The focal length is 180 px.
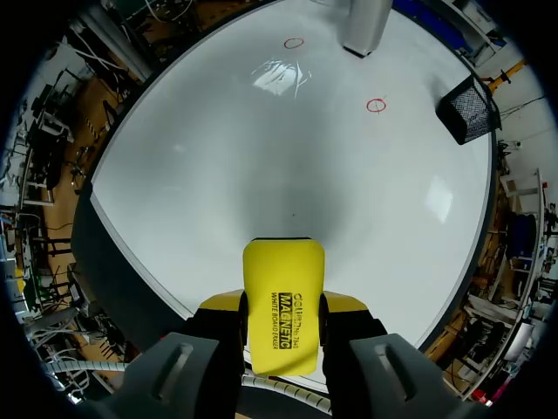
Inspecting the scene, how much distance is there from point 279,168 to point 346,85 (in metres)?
0.145

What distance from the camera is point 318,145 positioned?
0.586ft

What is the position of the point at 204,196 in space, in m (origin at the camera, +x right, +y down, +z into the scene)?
(-0.082, -0.017, 0.177)

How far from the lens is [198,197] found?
0.177m

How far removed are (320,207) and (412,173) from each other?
127mm

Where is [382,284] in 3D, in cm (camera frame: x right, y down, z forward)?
(11.0, 7.8, 17.3)

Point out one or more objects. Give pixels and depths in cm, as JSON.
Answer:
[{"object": "yellow eraser", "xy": [283, 301], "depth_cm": 9.0}]

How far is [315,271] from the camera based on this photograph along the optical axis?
9.7 cm

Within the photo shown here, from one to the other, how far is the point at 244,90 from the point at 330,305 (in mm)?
230

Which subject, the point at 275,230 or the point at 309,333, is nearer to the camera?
the point at 309,333

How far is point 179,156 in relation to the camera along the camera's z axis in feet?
0.588

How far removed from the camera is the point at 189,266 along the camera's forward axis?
0.571 feet

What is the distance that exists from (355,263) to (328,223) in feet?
0.168

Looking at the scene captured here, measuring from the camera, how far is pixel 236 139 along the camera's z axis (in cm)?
18.0

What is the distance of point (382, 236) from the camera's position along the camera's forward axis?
175 mm

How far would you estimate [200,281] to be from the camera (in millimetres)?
173

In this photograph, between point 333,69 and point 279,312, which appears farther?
point 333,69
